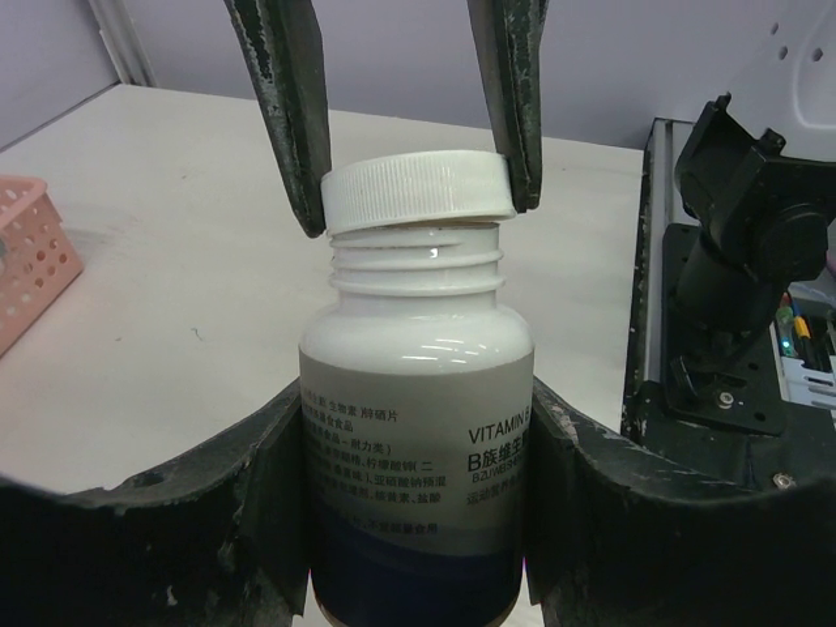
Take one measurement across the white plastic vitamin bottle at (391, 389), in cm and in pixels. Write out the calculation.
Physical size ≈ 4.4 cm
Endpoints: (302, 389), (530, 389)
Apparent size = 530 - 302 = 228 px
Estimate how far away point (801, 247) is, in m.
0.267
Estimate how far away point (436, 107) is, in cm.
65.2
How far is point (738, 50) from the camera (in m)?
0.516
